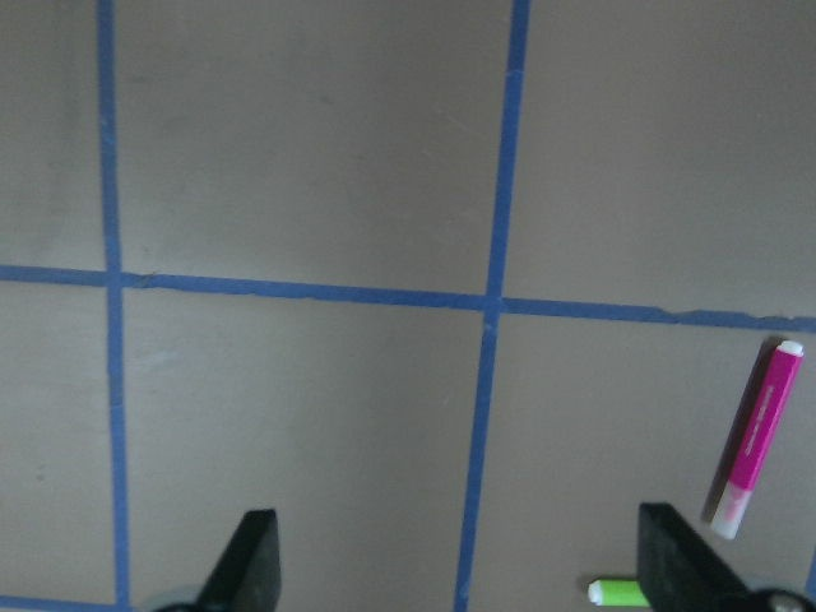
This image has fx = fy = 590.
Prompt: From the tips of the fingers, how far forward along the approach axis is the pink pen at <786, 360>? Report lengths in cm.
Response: Roughly 20.4 cm ahead of the tips.

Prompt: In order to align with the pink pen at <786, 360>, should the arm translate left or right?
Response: It's right for the pink pen at <786, 360>.

